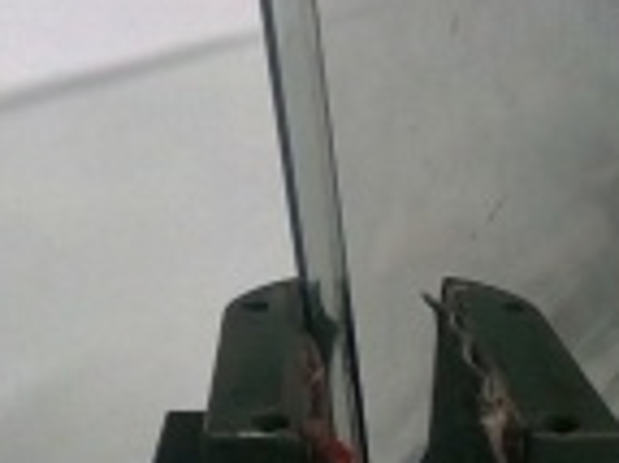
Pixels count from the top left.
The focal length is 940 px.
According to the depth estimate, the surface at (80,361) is 0.18 m from the camera.
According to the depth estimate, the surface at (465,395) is 0.09 m from the camera.
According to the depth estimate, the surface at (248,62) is 0.28 m from the camera.
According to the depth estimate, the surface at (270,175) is 0.25 m from the camera.
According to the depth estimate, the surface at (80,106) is 0.23 m from the camera.
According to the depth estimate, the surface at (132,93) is 0.24 m from the camera.
